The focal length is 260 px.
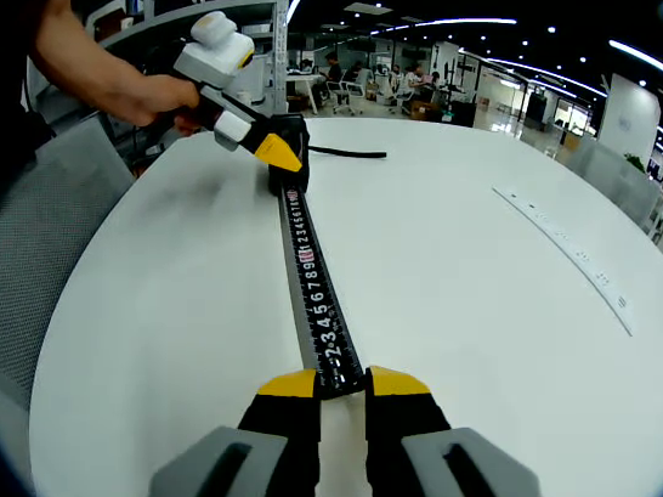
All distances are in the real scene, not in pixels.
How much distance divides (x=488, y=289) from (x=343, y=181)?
215mm

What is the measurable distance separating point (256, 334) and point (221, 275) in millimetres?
65

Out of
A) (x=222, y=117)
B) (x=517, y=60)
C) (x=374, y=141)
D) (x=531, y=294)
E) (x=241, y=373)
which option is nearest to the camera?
(x=241, y=373)

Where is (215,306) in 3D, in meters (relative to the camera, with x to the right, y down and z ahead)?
(-0.084, 0.042, 0.170)

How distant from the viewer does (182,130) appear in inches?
9.15

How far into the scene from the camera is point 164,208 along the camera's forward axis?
0.27m

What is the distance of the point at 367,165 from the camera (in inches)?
14.32

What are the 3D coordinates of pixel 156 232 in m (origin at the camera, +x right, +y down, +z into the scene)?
(-0.194, -0.017, 0.236)

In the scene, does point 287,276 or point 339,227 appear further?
point 339,227

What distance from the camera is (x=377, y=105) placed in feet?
15.37

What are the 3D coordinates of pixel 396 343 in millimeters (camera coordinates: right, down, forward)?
(41, 61, 152)

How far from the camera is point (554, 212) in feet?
0.99

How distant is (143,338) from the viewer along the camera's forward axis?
0.466ft

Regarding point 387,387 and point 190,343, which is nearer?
point 387,387

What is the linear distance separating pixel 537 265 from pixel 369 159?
0.937 ft

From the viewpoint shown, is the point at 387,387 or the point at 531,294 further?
the point at 531,294

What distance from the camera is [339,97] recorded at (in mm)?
4135

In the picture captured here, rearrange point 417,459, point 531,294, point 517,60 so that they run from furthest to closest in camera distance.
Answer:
point 517,60 → point 531,294 → point 417,459

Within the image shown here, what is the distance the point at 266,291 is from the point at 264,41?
2449mm

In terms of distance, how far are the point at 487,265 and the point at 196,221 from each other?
0.30 metres

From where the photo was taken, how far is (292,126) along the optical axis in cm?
25.5

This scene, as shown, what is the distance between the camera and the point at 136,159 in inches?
36.38

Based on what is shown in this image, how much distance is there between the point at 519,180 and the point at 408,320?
416mm
